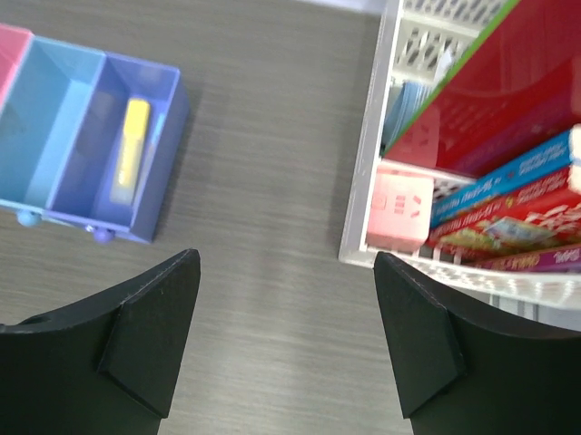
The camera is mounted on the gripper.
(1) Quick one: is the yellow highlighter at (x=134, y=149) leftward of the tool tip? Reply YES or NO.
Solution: YES.
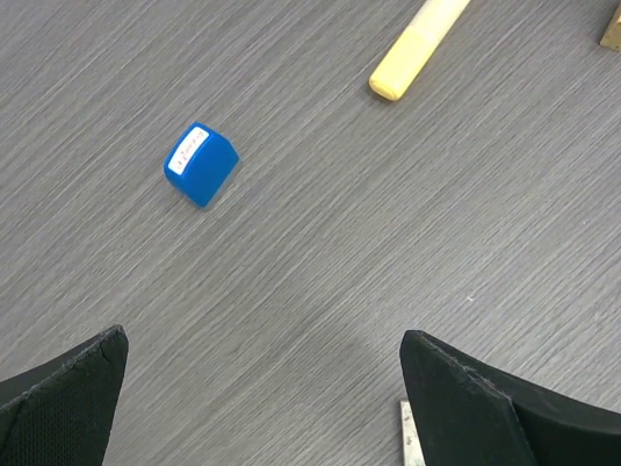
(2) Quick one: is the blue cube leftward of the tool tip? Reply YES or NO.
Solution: YES.
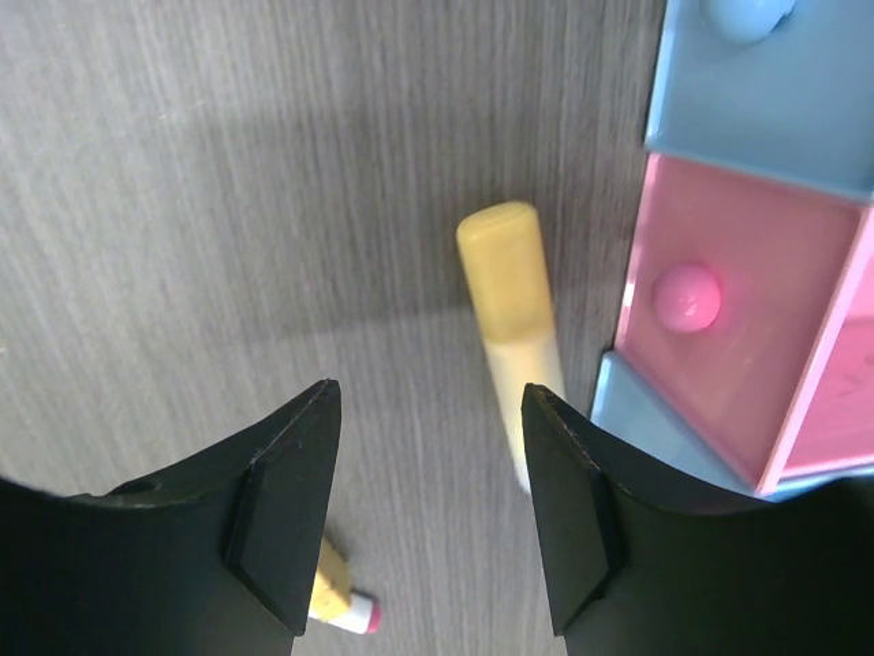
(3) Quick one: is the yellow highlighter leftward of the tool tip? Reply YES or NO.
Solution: NO.
